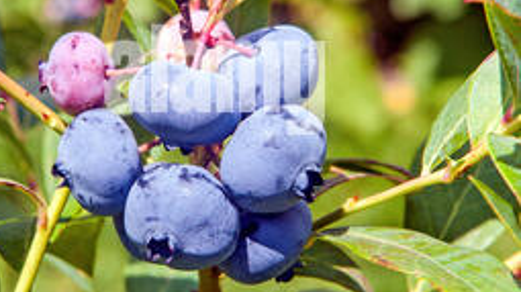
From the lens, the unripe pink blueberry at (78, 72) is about 9 in away.
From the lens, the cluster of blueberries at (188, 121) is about 9 in away.
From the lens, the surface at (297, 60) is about 9 in away.
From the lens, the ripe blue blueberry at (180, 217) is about 9 in away.
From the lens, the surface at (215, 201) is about 9 in away.
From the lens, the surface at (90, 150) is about 9 in away.
